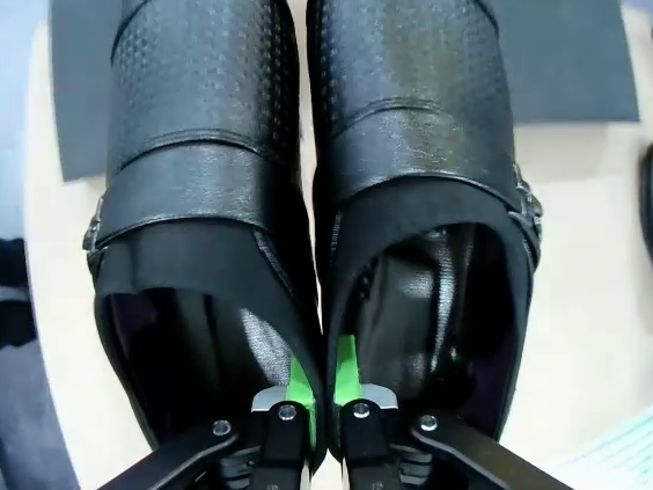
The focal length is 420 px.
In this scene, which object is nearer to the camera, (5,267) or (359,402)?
(359,402)

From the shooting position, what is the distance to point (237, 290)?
100 millimetres

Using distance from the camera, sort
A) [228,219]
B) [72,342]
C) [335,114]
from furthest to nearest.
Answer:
[72,342], [335,114], [228,219]

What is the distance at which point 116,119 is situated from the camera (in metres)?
0.12

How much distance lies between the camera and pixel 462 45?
12.5 cm

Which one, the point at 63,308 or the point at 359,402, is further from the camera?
the point at 63,308

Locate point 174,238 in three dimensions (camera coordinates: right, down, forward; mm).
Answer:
(-37, -2, 99)

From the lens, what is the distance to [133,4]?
0.13m

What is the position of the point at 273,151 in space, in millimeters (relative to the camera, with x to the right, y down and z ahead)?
(-16, -28, 124)

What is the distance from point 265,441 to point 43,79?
1.553 feet

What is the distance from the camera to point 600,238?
1.415 feet

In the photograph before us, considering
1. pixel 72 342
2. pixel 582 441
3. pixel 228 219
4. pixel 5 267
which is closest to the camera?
pixel 228 219

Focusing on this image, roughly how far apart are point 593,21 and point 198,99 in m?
0.46

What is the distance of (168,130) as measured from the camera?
114mm

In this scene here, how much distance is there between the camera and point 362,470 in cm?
8.3

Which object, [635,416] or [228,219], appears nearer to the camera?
[228,219]

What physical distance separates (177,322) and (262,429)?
49 millimetres

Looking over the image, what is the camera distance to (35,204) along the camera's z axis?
1.175 ft

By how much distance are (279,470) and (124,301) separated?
0.07 m

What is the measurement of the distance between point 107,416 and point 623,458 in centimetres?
81.1

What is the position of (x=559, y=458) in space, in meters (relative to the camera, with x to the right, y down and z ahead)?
(0.279, 0.254, 0.402)

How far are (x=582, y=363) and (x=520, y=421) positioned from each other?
4.12 inches

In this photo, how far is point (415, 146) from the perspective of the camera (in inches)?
4.42
